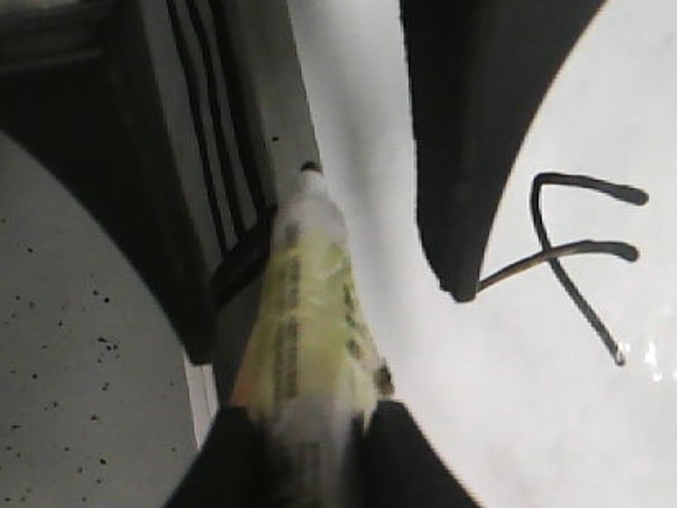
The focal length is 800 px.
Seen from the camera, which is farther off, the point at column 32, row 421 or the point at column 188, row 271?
The point at column 32, row 421 is farther.
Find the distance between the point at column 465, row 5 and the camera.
118 millimeters.
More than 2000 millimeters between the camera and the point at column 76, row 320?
no
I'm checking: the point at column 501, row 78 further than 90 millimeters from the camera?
yes
